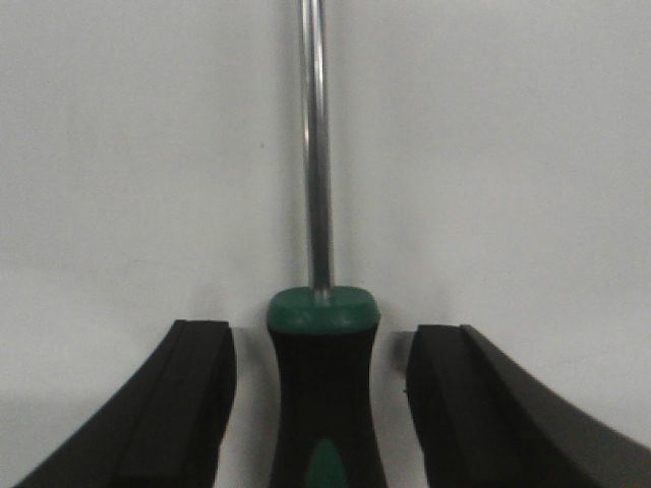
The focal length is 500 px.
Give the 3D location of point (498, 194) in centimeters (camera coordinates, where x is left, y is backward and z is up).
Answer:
(-4.3, -12.4, 0.8)

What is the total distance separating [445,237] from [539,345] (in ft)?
0.12

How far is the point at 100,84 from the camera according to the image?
4.59 inches

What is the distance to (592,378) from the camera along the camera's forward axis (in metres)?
0.13

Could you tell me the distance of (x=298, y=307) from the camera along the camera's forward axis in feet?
0.35

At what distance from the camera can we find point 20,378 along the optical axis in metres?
0.12

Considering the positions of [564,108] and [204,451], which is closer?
[204,451]

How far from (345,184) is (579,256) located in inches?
2.40

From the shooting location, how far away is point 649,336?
129mm

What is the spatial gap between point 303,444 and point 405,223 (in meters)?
0.06

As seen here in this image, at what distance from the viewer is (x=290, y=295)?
113mm

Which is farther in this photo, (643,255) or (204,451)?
(643,255)

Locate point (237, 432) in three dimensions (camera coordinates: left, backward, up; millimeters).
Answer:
(22, -128, -52)

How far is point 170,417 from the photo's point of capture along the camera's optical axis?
0.262 feet

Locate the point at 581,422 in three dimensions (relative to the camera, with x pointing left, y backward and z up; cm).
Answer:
(-3.8, -7.6, -3.0)

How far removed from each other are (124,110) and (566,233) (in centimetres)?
11.0

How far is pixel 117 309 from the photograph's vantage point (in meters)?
0.12

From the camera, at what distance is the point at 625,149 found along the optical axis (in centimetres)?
12.4

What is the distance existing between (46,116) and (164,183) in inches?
1.19

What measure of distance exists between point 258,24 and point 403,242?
0.06 m

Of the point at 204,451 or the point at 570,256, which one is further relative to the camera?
the point at 570,256
